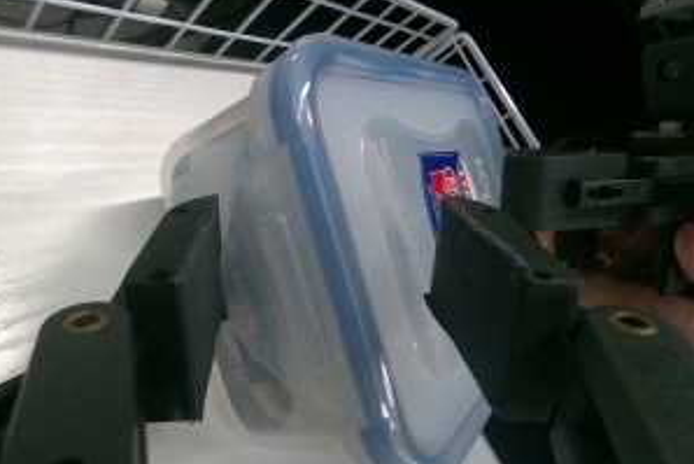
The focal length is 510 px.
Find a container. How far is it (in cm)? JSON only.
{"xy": [359, 136], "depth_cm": 10.6}
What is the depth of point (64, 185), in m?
0.144
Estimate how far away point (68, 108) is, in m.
0.151
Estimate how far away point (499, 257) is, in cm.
8.1
